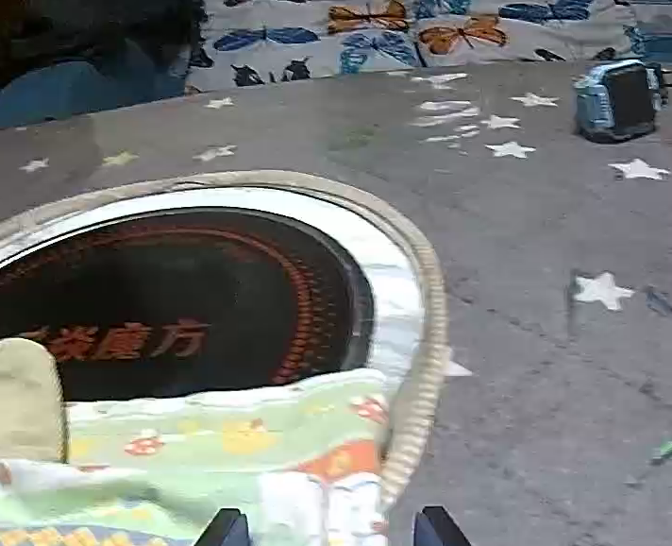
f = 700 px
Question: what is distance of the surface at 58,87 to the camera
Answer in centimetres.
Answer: 141.7 cm

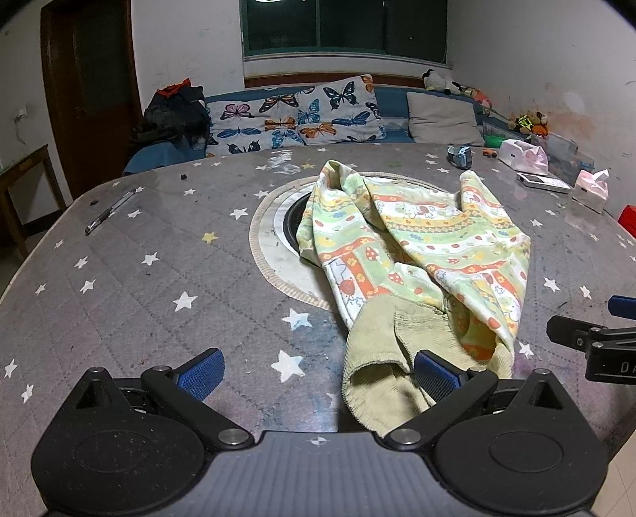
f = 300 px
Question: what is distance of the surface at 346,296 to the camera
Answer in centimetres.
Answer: 22.3 cm

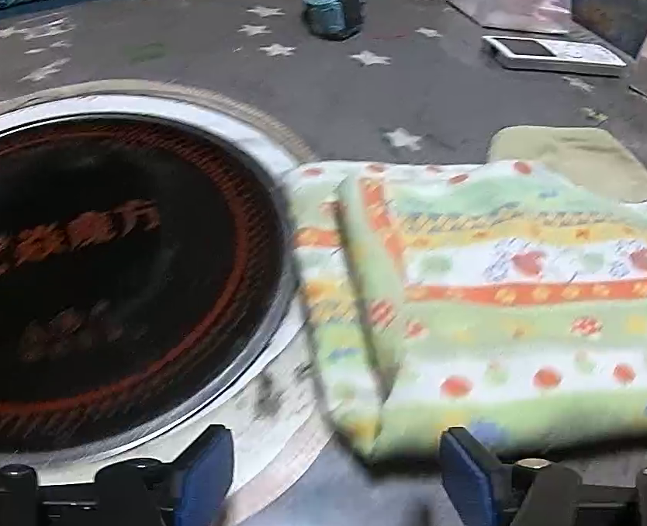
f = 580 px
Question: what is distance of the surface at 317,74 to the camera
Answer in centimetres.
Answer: 40.3 cm

